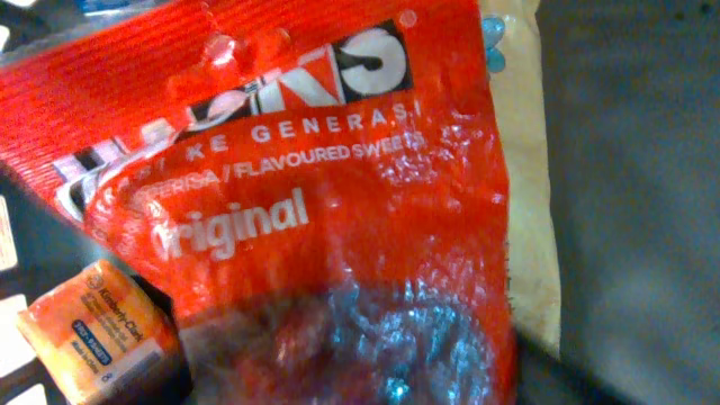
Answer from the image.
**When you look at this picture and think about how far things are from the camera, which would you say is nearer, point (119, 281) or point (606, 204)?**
point (119, 281)

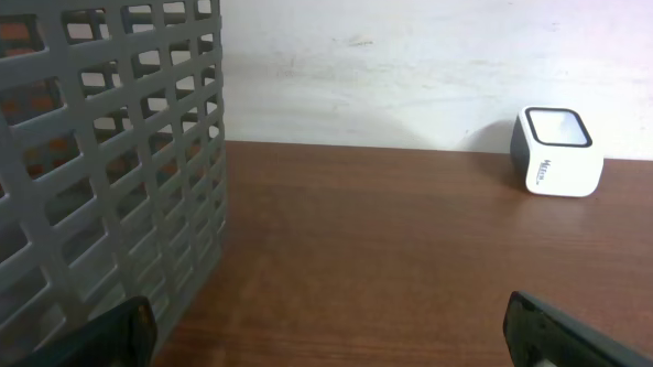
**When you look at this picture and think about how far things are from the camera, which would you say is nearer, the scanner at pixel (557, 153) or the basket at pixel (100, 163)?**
basket

